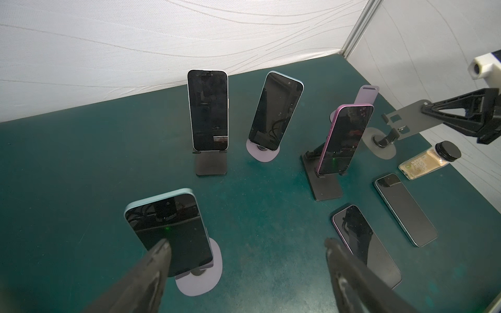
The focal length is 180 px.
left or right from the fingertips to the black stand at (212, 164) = left
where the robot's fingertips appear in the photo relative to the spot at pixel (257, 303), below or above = above
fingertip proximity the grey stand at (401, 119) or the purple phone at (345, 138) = the purple phone
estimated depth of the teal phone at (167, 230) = 0.205 meters
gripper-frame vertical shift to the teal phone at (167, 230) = down: 0.082 meters
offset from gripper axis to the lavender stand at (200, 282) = left: 0.079 meters, down: 0.241 meters
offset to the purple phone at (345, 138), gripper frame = right: 0.190 meters, down: 0.044 meters, forward: 0.243 meters
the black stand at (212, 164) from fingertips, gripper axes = left: 0.077 meters, down: 0.123 meters, forward: 0.289 meters
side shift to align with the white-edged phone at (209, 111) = left: 0.067 meters
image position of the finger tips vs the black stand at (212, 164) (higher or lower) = lower
